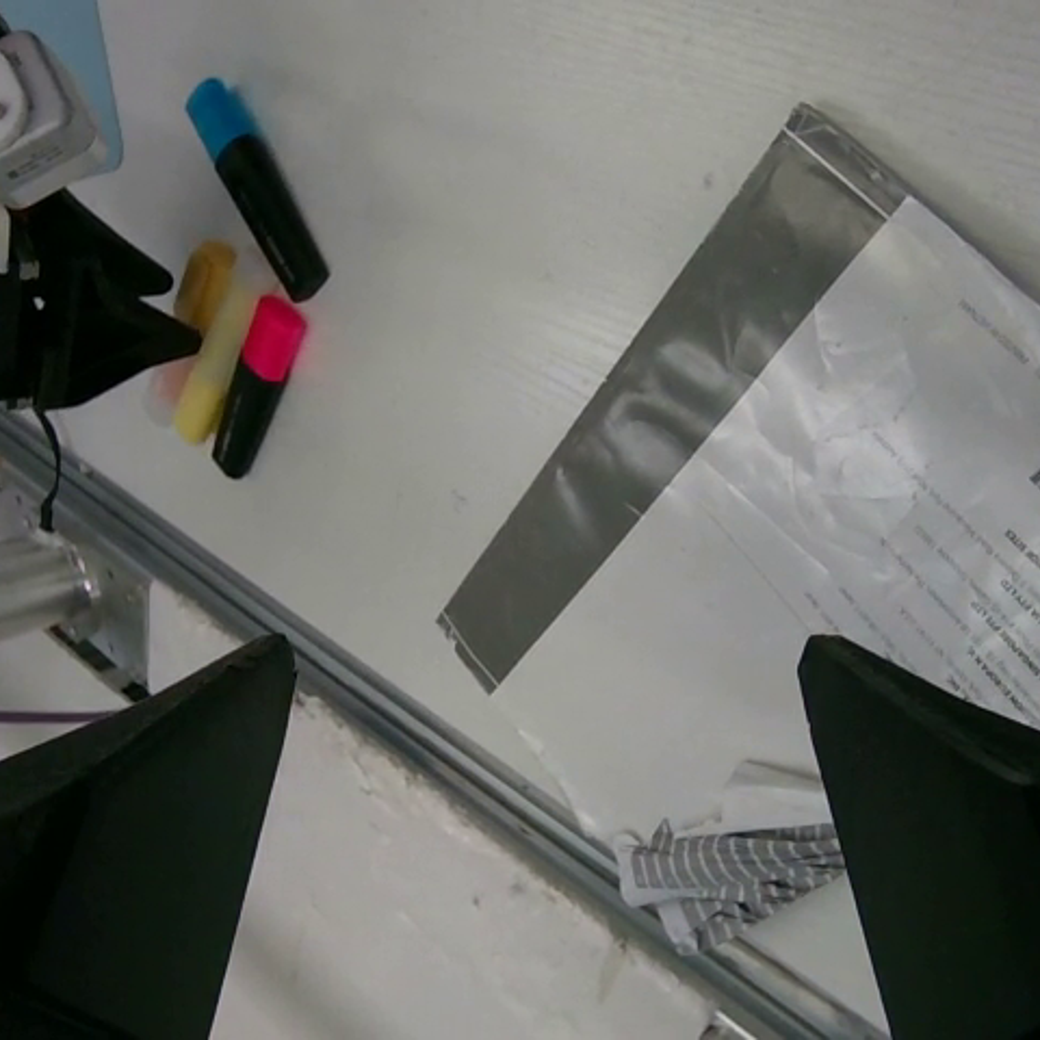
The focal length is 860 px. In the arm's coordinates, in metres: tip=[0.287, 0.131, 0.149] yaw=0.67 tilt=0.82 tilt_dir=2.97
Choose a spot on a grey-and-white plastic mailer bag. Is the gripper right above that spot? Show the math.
Grey-and-white plastic mailer bag: pixel (891, 499)
Spot straight below the gripper: (818, 496)
Error right in the image ≈ 0.022 m
Error up in the image ≈ 0.003 m
Image right, in the arm's axes = (cos(yaw), sin(yaw)) = (cos(0.67), sin(0.67)) = (0.784, 0.621)
Image up, in the arm's axes = (-sin(yaw), cos(yaw)) = (-0.621, 0.784)
Move = error right × image right + error up × image up = 0.022 × (0.784, 0.621) + 0.003 × (-0.621, 0.784) = (0.015, 0.016) m
New position = tip + move = (0.287, 0.131) + (0.015, 0.016) = (0.302, 0.147) m
Distance to move = √(0.015² + 0.016²) = 0.022 m
Lined up (within 0.02 m)? 0.022 ≥ 0.02, so no
